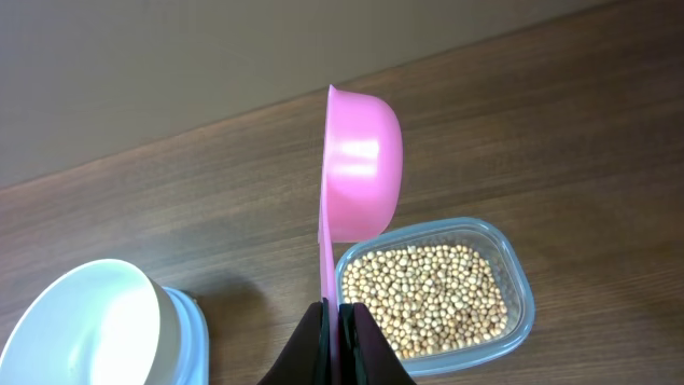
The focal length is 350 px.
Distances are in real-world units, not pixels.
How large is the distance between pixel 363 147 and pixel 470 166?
342 millimetres

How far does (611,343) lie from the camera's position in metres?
0.309

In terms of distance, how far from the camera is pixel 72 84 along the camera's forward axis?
460mm

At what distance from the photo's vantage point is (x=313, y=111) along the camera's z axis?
523mm

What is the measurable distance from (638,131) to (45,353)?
0.679 m

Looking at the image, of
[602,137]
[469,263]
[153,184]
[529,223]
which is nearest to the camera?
[469,263]

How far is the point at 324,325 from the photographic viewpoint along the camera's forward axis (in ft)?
0.258

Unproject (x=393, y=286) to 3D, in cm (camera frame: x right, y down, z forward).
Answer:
(4.7, 8.5, 31.7)

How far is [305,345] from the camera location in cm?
6.9

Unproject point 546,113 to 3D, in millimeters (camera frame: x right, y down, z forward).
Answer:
(255, -98, 433)

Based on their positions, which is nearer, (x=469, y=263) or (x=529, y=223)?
(x=469, y=263)

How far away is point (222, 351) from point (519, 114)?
0.453m

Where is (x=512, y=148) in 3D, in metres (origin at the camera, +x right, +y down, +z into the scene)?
(0.205, -0.053, 0.421)

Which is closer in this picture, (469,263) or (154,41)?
(469,263)

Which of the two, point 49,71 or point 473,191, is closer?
point 473,191

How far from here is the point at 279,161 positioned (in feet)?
1.621

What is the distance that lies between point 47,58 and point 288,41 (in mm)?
297

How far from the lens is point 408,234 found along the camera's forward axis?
324 mm

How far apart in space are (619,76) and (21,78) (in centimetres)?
75.9

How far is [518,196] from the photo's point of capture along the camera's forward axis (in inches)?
15.38

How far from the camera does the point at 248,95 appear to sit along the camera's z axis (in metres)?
0.531

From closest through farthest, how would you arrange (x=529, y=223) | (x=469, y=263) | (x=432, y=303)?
(x=432, y=303)
(x=469, y=263)
(x=529, y=223)

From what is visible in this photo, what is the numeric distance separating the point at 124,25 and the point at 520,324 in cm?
51.5
